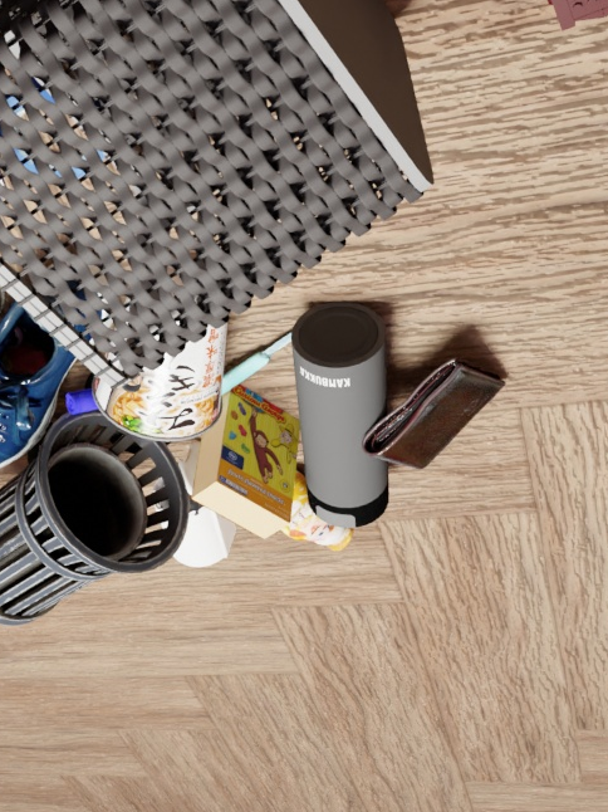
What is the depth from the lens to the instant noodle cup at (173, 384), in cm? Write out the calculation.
Edges: (94, 401), (226, 339)
True span across the view ≈ 13.1 cm
Span in the image = sqrt((226 - 94)^2 + (401 - 339)^2) = 146 px
Focal length ≈ 1150 px
Depth = focal length * true span / span in the image = 1150 * 13.1 / 146 = 103.2 cm
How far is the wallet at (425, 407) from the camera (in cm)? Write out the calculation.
Edges: (383, 460), (476, 368)
True span across the view ≈ 11.9 cm
Span in the image = sqrt((476 - 383)^2 + (460 - 368)^2) = 131 px
Depth = focal length * true span / span in the image = 1150 * 11.9 / 131 = 104.5 cm
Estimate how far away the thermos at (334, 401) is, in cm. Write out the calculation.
Edges: (338, 302), (341, 526)
True span across the view ≈ 21.2 cm
Span in the image = sqrt((341 - 338)^2 + (526 - 302)^2) = 224 px
Depth = focal length * true span / span in the image = 1150 * 21.2 / 224 = 108.8 cm
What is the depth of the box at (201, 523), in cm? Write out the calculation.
Edges: (197, 443), (189, 567)
True span across the view ≈ 13.3 cm
Span in the image = sqrt((197 - 189)^2 + (567 - 443)^2) = 124 px
Depth = focal length * true span / span in the image = 1150 * 13.3 / 124 = 123.3 cm
